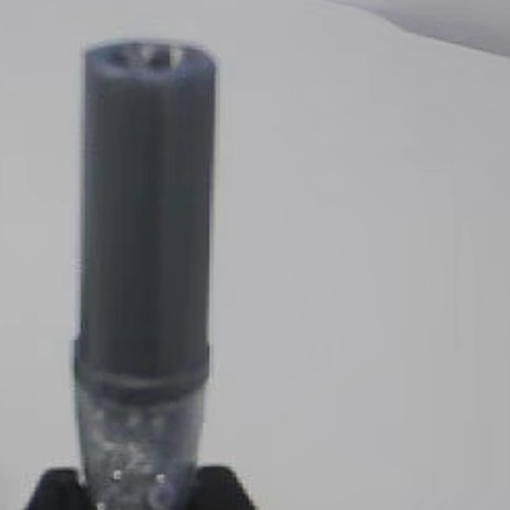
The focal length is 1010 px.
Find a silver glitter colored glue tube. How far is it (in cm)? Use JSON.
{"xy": [148, 162], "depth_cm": 9.1}
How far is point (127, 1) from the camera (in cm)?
80.9
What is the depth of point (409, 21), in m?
0.818
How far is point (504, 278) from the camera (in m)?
0.513
